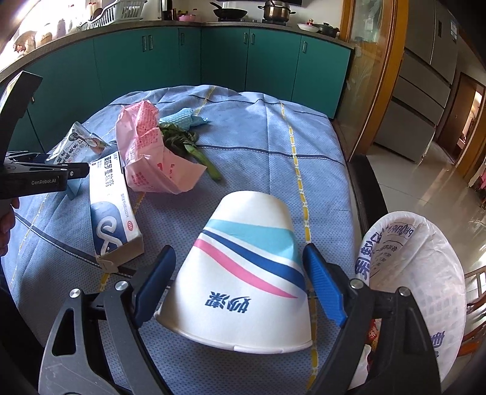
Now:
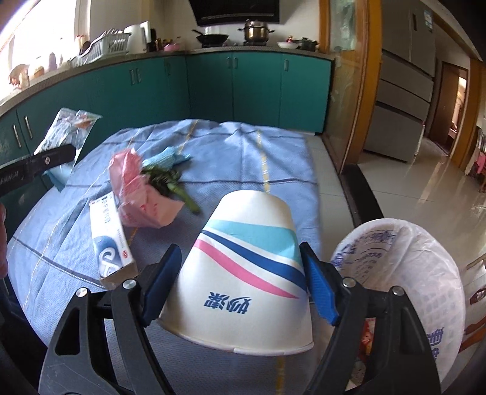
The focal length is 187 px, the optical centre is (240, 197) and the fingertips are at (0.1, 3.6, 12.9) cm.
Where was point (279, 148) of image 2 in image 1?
[304, 123]
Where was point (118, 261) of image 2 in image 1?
[121, 234]
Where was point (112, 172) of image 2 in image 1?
[120, 129]
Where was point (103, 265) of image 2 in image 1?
[101, 239]
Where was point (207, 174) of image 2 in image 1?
[229, 139]
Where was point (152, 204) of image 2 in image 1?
[169, 164]
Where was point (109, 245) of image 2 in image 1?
[110, 214]
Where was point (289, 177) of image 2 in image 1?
[317, 153]
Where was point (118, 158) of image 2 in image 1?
[130, 110]
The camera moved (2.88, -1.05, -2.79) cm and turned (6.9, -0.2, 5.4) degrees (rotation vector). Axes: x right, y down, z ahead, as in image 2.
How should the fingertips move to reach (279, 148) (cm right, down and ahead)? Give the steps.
Match in image 1: (304, 123)
Lens distortion: too large to triangulate
Estimated depth ≈ 32.7 cm
Right of the camera ≈ 6.9 cm
Down from the camera ≈ -8.8 cm
From the fingertips = (right, down, depth) - fingertips = (6.9, -8.8, 32.7) - (0.1, 3.6, 12.9) = (6.8, -12.4, 19.8) cm
Between the fingers? no
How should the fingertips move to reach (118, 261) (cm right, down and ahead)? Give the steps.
Match in image 1: (121, 234)
Lens distortion: too large to triangulate
Estimated depth ≈ 13.5 cm
Right of the camera ≈ -11.0 cm
Down from the camera ≈ 5.8 cm
From the fingertips = (right, down, depth) - fingertips = (-11.0, 5.8, 13.5) - (0.1, 3.6, 12.9) = (-11.1, 2.2, 0.6) cm
Between the fingers? no
